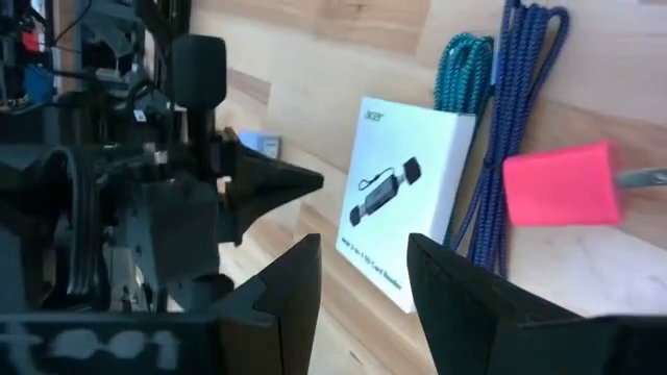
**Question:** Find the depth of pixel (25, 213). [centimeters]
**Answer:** 14.5

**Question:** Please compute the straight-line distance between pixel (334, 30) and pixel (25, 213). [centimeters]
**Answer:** 22.5

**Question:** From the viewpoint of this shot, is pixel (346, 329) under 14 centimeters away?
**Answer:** nope

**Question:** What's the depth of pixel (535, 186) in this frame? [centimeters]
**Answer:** 14.5

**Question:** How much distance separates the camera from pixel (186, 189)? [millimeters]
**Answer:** 157

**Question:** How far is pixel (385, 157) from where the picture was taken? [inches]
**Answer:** 8.3

